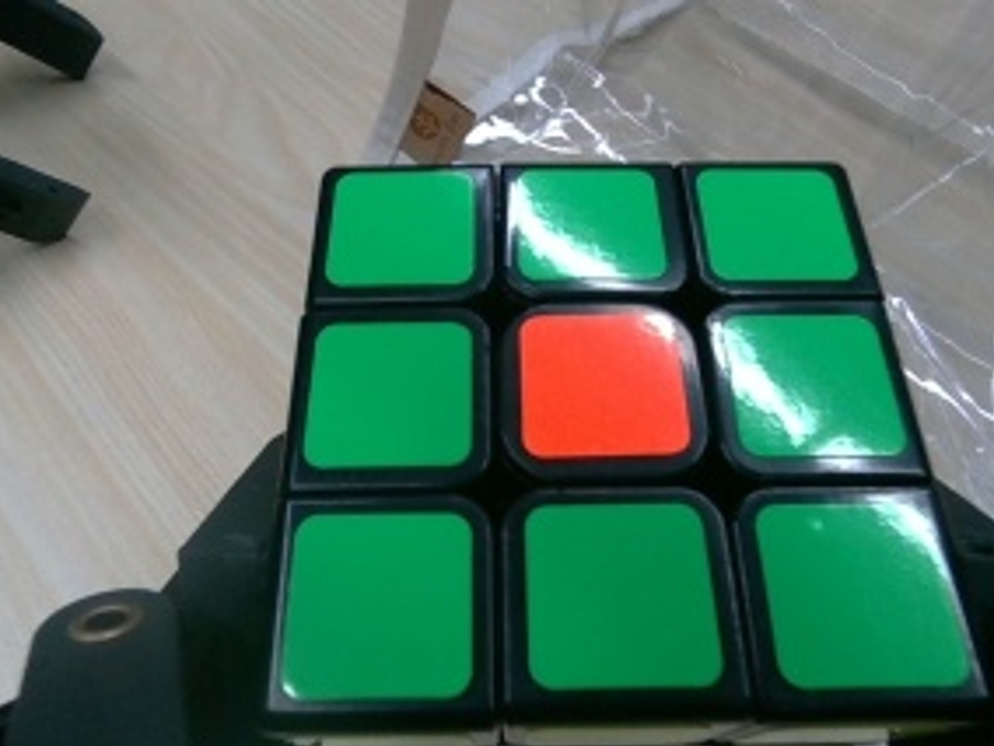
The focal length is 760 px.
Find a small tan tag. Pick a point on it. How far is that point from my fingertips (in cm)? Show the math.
Where the fingertips would meet: at (566, 464), depth ≈ 11.2 cm
Small tan tag: at (432, 120), depth ≈ 24.0 cm
Ahead = object depth − fingertip depth = 24.0 − 11.2 = 12.8 cm
Right of the fingertips ≈ -3.2 cm
Down from the fingertips ≈ -10.1 cm
Straight-line distance = √(ahead² + right² + down²) = √(12.8² + (-3.2)² + (-10.1)²) = 16.6 cm
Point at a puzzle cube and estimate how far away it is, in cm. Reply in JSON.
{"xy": [614, 439], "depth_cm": 6.1}
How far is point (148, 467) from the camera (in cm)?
21.5
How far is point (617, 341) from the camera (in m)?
0.064
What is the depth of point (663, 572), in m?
0.056
